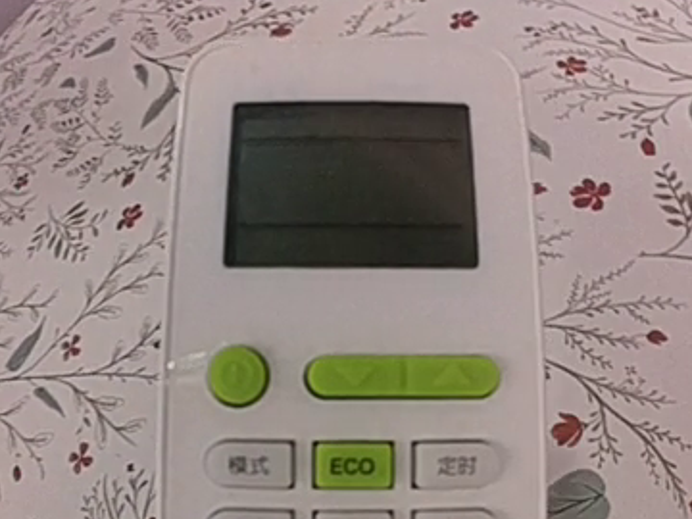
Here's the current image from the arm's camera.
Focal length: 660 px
Need the camera-distance difference: pixel (345, 20) minus the remote control at (343, 343). Round it.
29 centimeters
Need the camera-distance difference: pixel (114, 285) minus pixel (195, 500). Round it.
24 centimeters
Need the camera-distance difference: pixel (31, 450) minus pixel (479, 227). Round it.
19 centimeters
Pixel (535, 496) — depth? Round it.
8 centimeters
How far apart are pixel (195, 500) and the remote control at (343, 343) in real space, point to point? Round it.
3 centimeters
How far back from the lens is pixel (262, 346)? Round it.
9 centimeters
Now find how far pixel (262, 346) is from pixel (345, 20). Round it.
33 centimeters
Please compute the straight-line distance between pixel (535, 496) and pixel (114, 285). Round it.
28 centimeters
